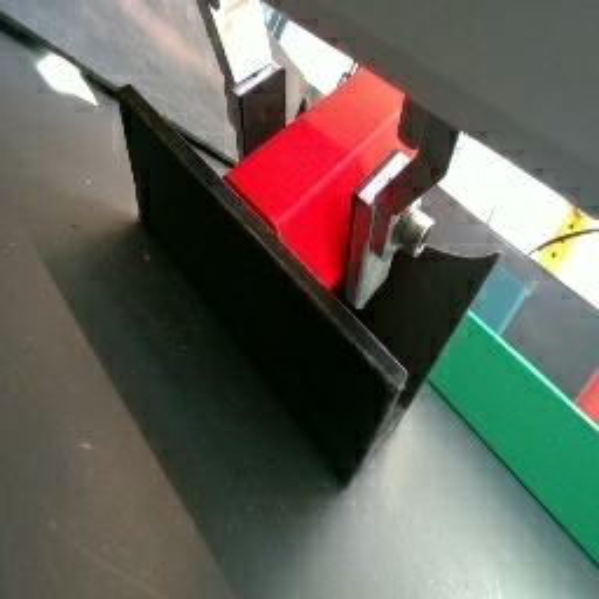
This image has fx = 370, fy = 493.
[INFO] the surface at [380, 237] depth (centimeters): 11
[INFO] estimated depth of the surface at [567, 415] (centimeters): 23
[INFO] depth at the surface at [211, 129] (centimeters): 40
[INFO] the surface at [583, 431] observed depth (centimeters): 23
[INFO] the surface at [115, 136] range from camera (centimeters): 23
